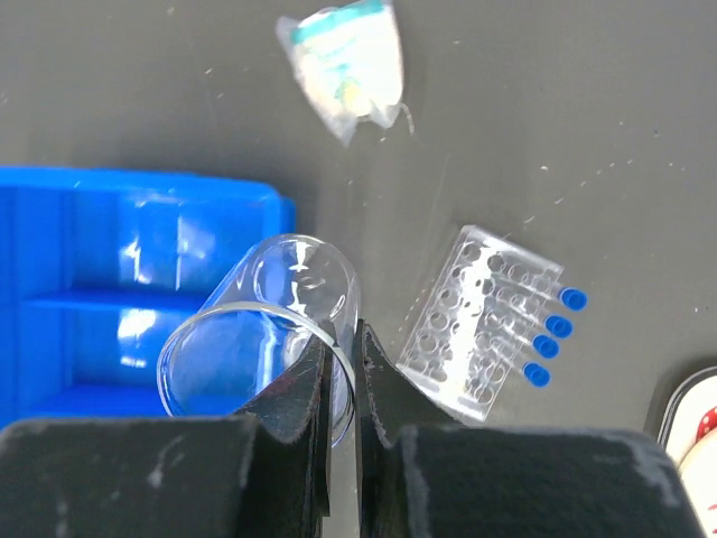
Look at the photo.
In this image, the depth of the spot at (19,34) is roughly 35 cm.
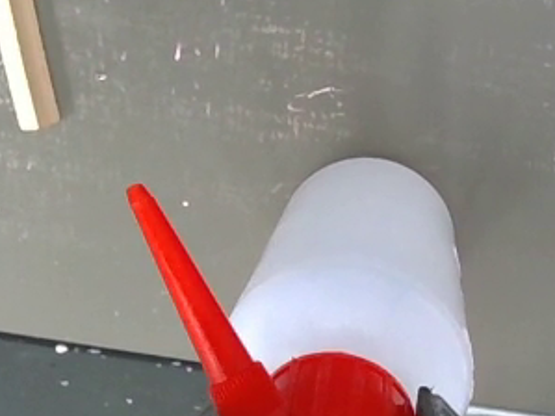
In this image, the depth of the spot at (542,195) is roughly 24 cm.
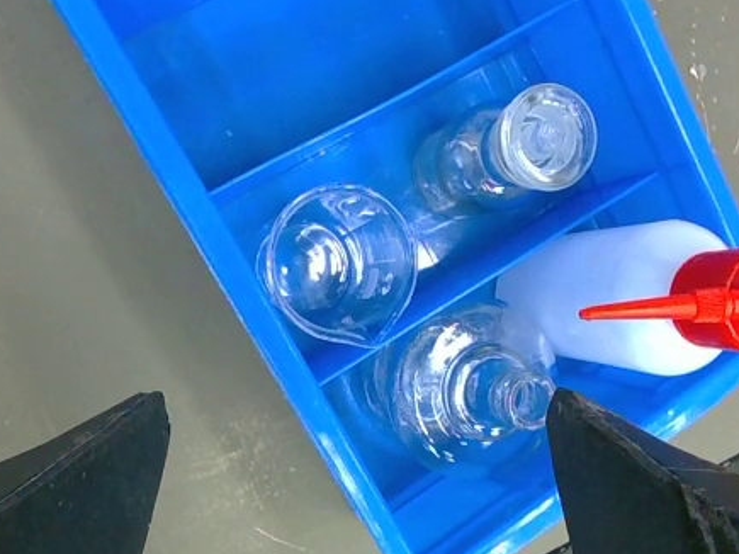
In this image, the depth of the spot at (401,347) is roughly 29 cm.
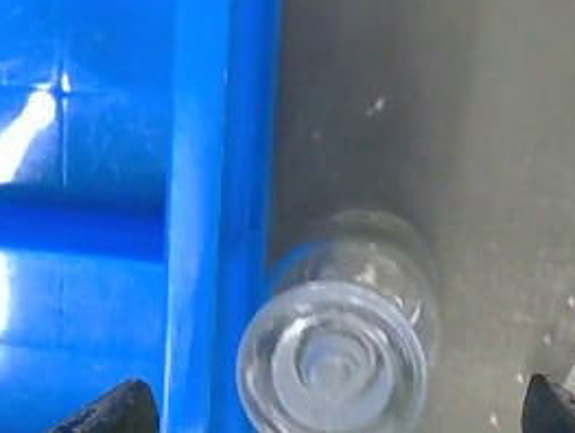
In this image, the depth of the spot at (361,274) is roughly 18 cm.
